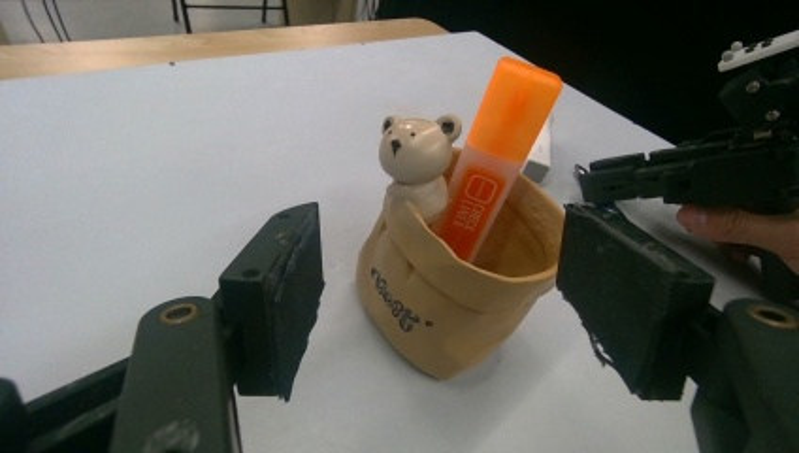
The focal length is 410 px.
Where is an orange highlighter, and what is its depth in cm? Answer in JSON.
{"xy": [522, 91], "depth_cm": 15.2}
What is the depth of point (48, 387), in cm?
15.4
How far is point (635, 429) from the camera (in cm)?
19.2
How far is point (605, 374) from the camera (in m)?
0.21
